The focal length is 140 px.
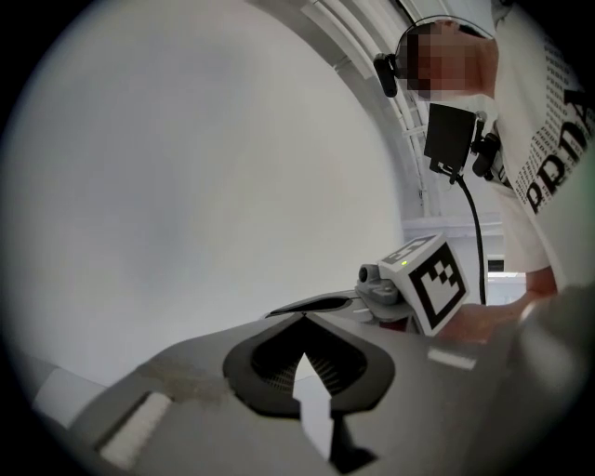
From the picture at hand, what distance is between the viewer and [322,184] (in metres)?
0.47

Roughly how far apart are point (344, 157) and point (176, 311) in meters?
0.78

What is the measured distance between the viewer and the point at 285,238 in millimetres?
373

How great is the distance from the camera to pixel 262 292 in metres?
0.33

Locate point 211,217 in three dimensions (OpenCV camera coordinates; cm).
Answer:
(-17.5, -4.4, 25.1)

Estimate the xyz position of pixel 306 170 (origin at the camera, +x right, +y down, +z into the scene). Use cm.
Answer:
(2.1, -21.9, 42.2)

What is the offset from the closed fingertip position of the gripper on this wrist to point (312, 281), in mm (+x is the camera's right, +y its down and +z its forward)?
(34, 84, 334)

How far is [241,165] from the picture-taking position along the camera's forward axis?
28.6 cm

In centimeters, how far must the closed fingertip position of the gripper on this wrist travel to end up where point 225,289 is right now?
23.5

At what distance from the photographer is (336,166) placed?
0.53 meters

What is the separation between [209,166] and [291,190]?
216mm

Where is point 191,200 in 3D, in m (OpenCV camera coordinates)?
(-0.206, -0.074, 0.222)

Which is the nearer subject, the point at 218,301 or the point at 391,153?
the point at 218,301

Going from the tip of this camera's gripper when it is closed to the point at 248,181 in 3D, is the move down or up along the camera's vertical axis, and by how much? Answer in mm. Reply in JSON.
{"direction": "up", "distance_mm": 186}

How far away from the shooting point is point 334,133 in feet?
1.76

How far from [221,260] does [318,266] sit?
0.30 metres

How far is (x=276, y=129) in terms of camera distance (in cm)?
34.4

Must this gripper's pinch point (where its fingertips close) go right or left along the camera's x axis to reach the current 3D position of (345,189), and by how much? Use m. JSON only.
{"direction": "right", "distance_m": 0.190}

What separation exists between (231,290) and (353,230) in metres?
0.55

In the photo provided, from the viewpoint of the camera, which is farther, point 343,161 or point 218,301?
point 343,161

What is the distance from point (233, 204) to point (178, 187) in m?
0.11

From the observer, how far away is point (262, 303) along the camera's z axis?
32.6cm

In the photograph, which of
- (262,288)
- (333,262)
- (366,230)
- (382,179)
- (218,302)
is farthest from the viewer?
(382,179)

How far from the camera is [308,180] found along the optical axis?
42.7 cm

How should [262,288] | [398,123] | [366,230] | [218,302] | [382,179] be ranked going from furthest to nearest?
[398,123]
[382,179]
[366,230]
[262,288]
[218,302]

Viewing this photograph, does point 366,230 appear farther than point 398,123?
No

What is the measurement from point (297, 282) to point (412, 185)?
243.0cm
